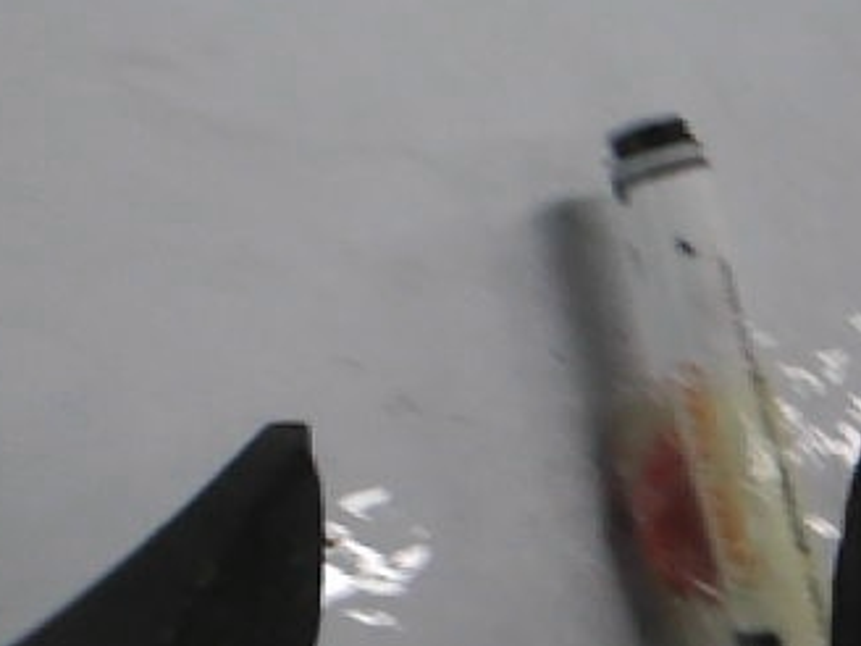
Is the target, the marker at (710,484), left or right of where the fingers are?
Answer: I'd say right.
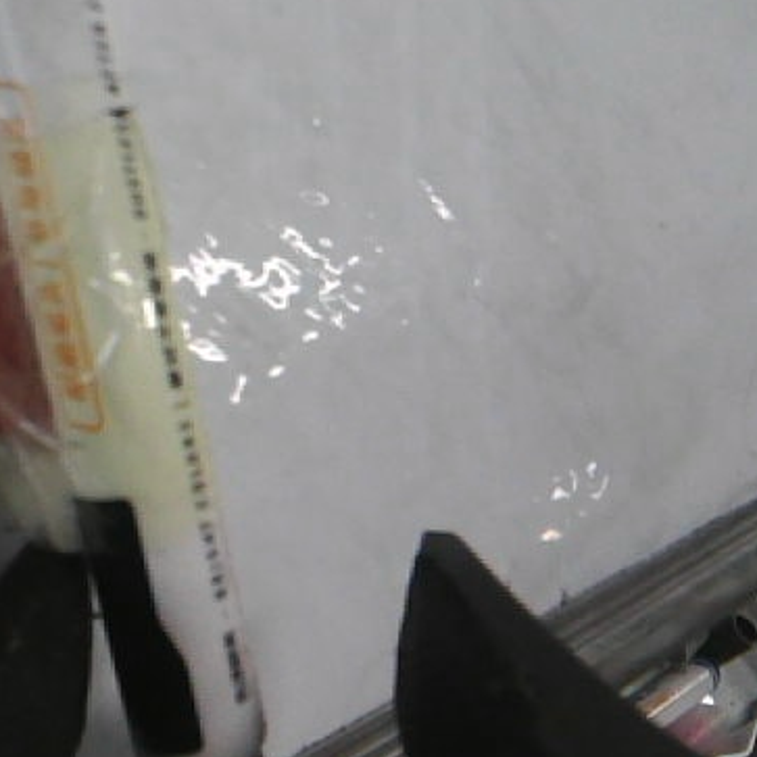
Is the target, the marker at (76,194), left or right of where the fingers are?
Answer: I'd say left.
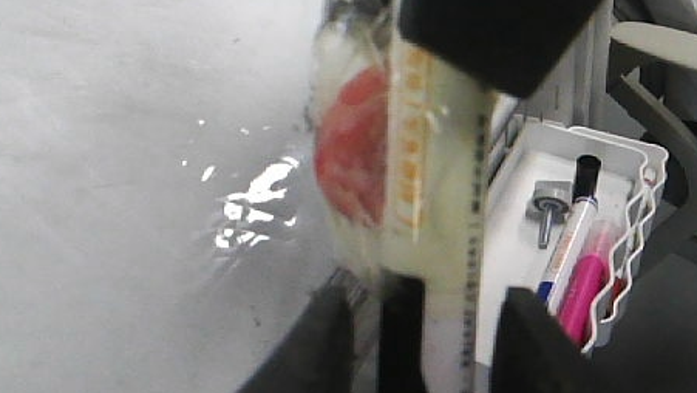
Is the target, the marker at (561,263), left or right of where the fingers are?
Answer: I'd say right.
